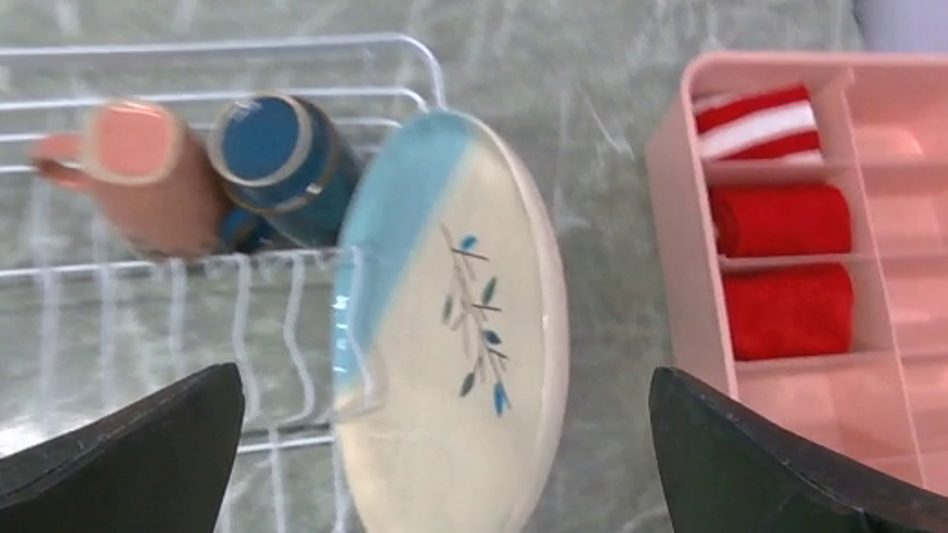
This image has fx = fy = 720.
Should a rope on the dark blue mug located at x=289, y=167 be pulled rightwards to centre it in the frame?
yes
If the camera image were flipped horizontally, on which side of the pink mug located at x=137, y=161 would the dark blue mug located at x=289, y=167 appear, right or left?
left
